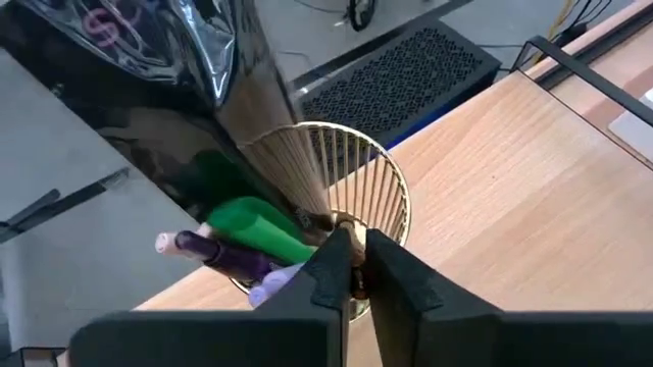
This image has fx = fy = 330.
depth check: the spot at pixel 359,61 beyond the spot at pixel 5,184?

No

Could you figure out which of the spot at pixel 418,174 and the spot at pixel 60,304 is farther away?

spot at pixel 60,304

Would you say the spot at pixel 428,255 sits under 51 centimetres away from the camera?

Yes

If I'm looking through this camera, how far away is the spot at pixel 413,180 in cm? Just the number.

23.9

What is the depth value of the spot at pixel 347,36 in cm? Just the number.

167.2

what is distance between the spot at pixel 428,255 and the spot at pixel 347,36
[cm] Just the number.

166.7

